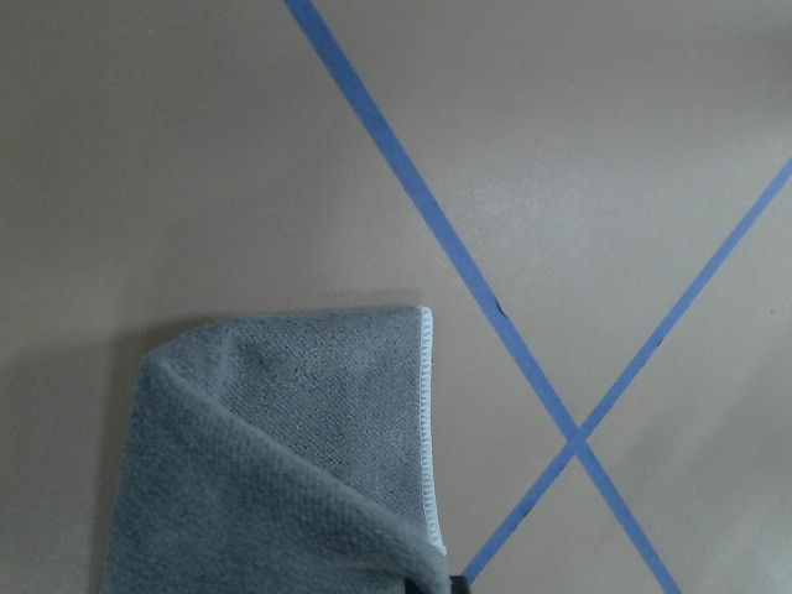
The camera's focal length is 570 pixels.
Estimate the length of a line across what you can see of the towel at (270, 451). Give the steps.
Physical size ≈ 13.0 cm
Edge pixels: (125, 451), (431, 451)
Size in pixels = 431 − 125 = 306 px
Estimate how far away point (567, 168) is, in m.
0.302
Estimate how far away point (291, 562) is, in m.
0.184
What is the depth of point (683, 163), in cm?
34.7
